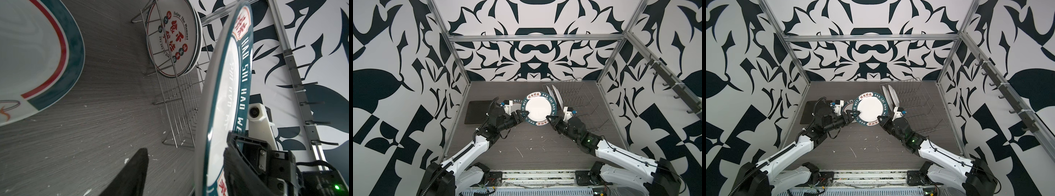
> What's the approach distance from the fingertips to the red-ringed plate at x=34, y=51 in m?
0.12 m
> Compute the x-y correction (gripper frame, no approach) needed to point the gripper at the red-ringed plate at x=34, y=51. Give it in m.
left 0.21 m, up 0.04 m
